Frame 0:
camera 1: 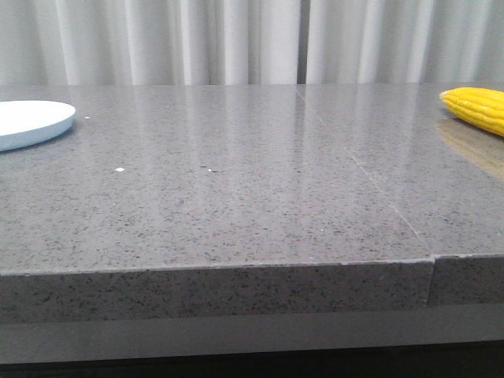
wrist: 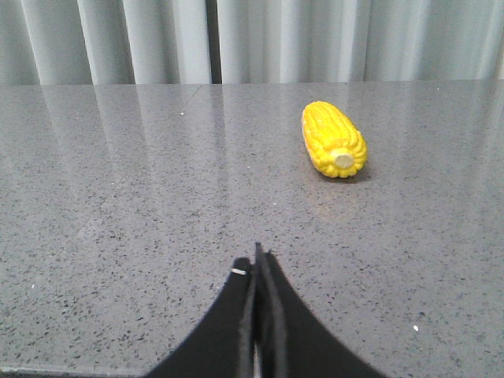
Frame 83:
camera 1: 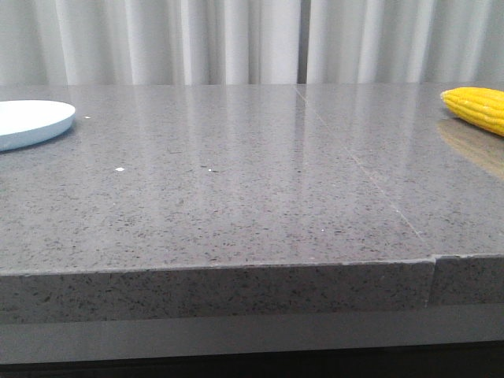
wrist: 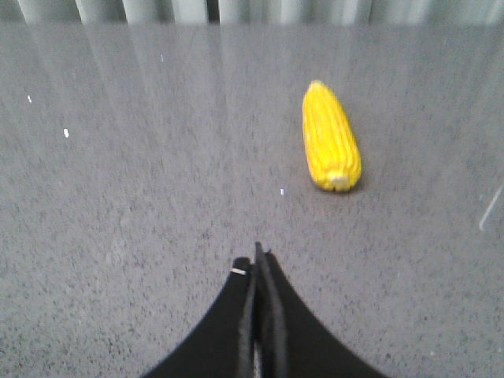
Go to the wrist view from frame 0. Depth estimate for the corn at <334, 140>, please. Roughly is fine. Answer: 34 cm
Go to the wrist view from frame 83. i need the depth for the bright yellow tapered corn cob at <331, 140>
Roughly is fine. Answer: 39 cm
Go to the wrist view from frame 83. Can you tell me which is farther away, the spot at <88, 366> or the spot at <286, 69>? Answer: The spot at <286, 69>
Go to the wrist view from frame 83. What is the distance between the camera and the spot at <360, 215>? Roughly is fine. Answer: 38 cm
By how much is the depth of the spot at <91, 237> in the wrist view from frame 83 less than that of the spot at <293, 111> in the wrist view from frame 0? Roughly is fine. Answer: 21 cm
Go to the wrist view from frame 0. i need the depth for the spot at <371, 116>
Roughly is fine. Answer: 54 cm
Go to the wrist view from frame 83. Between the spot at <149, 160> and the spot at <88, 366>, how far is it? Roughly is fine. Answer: 22 cm
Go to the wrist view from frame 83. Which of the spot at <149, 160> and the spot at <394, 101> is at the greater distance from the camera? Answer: The spot at <394, 101>
